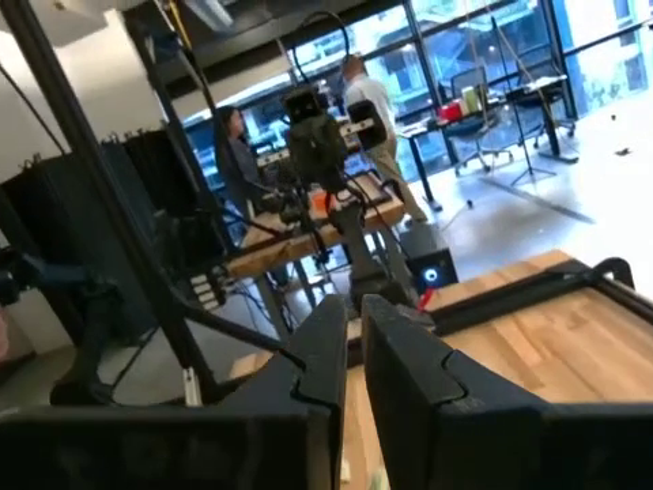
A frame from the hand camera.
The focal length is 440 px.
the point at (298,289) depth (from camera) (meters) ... 2.92
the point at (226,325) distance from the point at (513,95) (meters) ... 4.51
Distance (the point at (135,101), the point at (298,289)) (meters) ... 2.53
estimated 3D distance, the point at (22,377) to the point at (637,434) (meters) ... 4.99
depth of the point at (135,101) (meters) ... 4.04
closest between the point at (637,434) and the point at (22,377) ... point at (637,434)
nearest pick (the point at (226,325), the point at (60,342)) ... point at (226,325)
